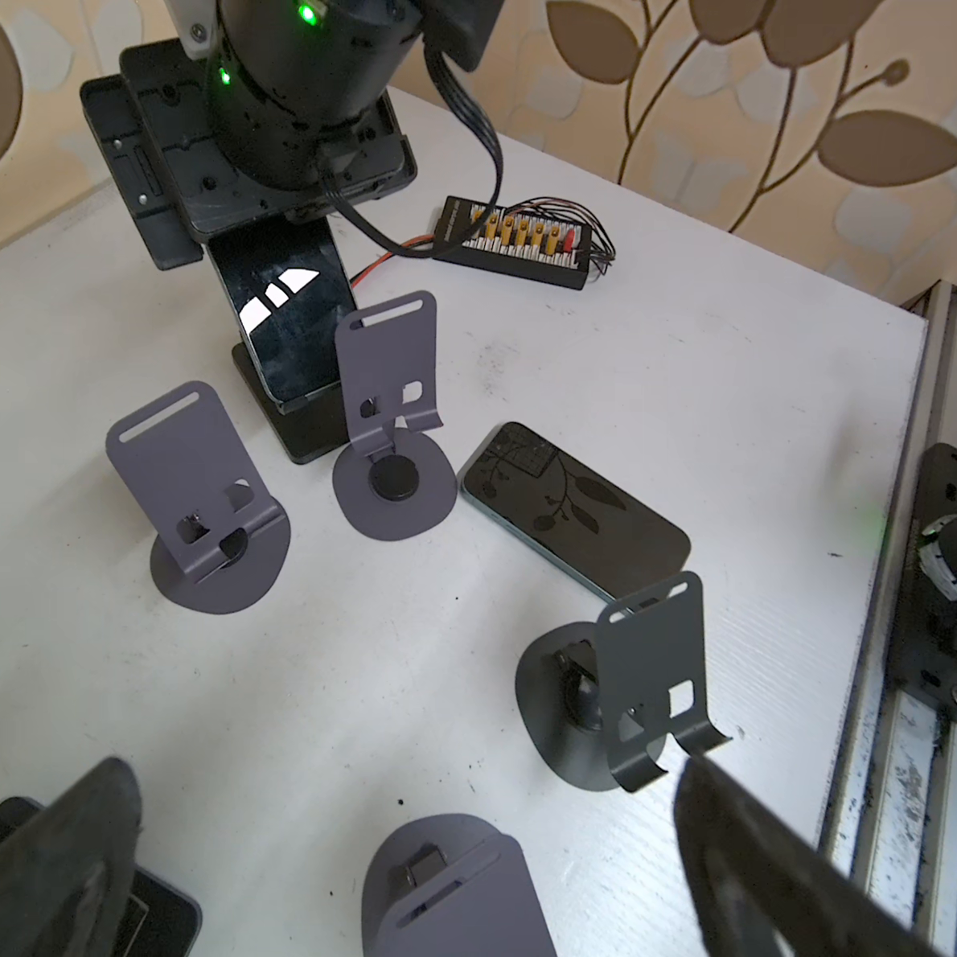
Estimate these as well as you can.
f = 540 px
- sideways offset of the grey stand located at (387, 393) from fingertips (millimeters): 13 left
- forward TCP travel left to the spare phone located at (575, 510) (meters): 0.252
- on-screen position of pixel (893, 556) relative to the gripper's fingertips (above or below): above
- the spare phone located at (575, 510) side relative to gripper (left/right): right
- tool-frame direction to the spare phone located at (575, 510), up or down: down
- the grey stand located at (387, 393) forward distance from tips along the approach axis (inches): 9.4
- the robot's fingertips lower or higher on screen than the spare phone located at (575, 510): lower
